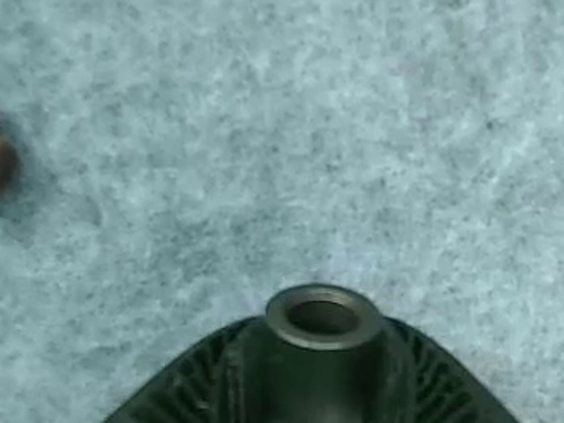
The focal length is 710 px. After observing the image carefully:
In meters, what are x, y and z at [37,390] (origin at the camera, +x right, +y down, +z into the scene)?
(-0.048, 0.035, 0.149)

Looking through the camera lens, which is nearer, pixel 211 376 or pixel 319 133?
pixel 211 376

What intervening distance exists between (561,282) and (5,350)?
10.9 centimetres

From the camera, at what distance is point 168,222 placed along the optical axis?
0.448ft

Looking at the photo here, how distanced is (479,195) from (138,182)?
63 mm

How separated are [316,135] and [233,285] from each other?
33 millimetres

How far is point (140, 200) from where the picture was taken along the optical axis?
0.14 m

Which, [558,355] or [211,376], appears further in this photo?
[558,355]

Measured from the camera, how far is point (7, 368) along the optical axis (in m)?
0.15

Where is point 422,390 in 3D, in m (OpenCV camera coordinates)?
(0.020, 0.026, 0.103)

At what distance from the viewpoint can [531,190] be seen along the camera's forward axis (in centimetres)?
12.6

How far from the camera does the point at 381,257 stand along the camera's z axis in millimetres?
133

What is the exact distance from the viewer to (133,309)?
5.57 inches

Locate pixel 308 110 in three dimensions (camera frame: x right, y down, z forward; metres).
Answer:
(0.005, -0.018, 0.128)

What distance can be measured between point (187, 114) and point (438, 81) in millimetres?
45

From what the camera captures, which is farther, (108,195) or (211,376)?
(108,195)

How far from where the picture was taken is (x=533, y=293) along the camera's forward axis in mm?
131

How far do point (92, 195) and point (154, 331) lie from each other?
0.094ft

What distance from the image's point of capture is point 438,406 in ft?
0.33

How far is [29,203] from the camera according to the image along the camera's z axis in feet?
0.46

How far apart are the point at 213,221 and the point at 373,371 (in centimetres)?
4.4
